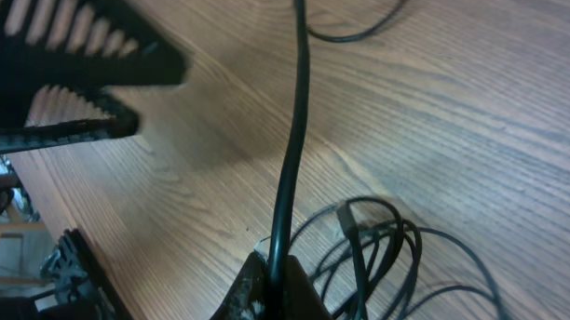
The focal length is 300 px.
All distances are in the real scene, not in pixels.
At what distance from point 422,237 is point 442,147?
88 millimetres

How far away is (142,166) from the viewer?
17.90 inches

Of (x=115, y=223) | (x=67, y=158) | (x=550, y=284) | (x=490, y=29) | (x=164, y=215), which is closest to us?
(x=550, y=284)

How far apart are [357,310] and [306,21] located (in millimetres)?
325

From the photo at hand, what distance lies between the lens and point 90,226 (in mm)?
491

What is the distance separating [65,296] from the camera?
0.448 meters

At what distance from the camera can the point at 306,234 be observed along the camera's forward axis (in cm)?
33.3

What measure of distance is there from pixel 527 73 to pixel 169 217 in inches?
17.06

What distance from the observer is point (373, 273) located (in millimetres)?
298

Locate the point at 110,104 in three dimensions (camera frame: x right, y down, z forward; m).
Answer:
(-0.110, -0.035, 0.187)

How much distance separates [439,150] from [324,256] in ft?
0.514

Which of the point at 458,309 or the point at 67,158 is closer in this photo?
the point at 458,309

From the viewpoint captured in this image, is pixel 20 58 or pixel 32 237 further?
pixel 32 237

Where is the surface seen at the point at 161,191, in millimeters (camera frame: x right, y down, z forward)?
(-178, 45, 432)

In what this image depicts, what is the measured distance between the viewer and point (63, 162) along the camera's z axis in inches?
21.39

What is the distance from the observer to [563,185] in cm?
24.7

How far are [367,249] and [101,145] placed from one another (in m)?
0.456

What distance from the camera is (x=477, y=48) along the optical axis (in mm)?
284

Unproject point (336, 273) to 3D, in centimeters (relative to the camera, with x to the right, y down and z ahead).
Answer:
(5.4, 11.9, 31.5)

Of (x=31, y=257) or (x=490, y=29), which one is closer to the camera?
(x=490, y=29)

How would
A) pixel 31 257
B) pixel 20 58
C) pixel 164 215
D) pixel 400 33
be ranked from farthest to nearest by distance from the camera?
1. pixel 31 257
2. pixel 164 215
3. pixel 400 33
4. pixel 20 58

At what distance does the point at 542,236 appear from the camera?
0.815ft

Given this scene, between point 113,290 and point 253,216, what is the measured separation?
26.9 centimetres
